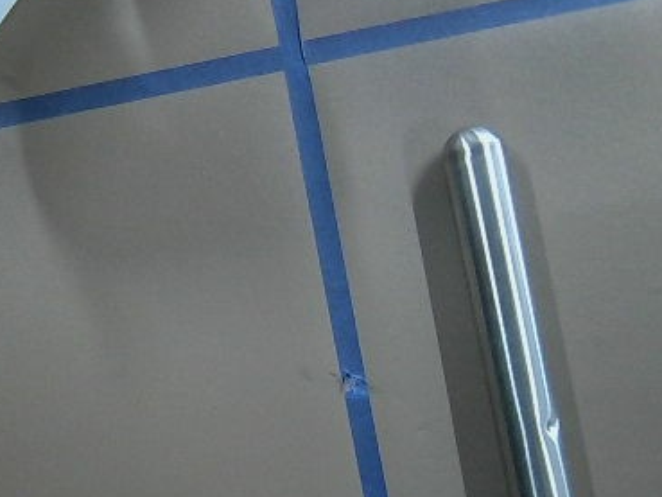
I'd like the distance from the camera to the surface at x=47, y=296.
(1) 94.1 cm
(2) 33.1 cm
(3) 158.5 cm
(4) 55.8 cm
2

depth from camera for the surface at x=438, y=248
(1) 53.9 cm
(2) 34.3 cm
2

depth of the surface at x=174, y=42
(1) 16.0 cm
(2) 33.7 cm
2

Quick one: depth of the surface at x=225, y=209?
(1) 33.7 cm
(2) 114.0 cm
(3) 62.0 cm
1

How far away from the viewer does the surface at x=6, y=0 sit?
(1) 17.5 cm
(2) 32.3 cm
2

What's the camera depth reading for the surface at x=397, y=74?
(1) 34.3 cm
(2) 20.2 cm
1

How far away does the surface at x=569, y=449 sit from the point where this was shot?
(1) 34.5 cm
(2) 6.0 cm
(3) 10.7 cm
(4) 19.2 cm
1

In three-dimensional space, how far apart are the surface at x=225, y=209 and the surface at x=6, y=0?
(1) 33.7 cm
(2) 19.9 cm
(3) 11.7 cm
3

